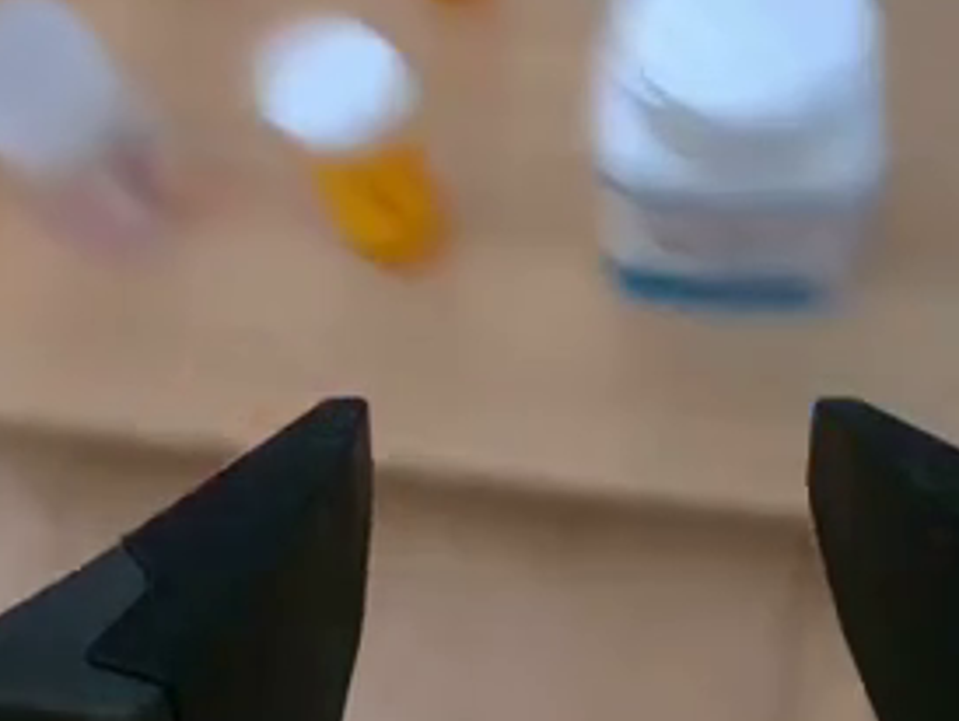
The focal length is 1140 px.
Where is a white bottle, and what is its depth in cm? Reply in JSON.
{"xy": [740, 57], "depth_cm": 17.8}
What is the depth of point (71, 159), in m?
0.235
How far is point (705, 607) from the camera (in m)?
0.267
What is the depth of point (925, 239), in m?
0.249
